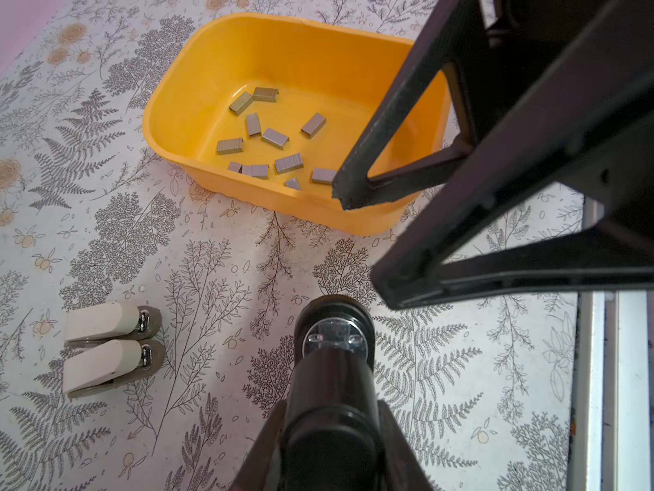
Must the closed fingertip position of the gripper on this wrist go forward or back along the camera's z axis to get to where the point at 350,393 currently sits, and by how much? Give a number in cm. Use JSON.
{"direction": "back", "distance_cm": 2.2}

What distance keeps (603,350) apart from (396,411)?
0.551 feet

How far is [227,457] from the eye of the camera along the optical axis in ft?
0.663

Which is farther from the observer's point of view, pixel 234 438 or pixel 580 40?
pixel 234 438

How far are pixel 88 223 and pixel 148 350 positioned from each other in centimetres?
15.4

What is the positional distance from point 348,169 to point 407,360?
16.1cm

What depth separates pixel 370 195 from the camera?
0.408ft

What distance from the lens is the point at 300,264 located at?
250 mm

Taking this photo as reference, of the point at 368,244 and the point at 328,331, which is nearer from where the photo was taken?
the point at 328,331

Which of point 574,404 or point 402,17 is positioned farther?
point 402,17

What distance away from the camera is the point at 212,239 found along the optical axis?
268mm

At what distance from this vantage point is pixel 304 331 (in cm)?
11.4

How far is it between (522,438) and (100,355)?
1.020 feet

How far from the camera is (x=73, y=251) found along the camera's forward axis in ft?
0.910

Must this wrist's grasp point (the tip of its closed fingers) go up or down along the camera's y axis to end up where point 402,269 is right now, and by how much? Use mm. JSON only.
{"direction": "up", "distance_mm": 49}

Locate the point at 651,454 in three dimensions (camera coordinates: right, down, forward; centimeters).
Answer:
(22.8, 13.6, 18.1)

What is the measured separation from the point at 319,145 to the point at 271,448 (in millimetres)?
265

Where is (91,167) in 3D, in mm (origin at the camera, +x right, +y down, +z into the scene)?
(-261, -80, 313)

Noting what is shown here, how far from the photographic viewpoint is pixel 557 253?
0.235ft

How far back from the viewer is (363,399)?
2.77 inches

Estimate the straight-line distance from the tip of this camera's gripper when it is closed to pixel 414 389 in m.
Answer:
0.142

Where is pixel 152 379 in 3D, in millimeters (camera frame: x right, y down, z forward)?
(-146, 104, 227)

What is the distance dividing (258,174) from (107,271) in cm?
16.8

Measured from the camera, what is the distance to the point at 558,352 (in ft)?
0.678

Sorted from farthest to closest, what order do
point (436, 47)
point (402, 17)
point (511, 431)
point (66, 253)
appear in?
point (402, 17) → point (66, 253) → point (511, 431) → point (436, 47)

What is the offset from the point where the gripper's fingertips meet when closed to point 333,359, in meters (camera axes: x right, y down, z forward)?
(0.001, -0.024, -0.013)

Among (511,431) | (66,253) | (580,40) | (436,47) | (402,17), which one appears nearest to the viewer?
(580,40)
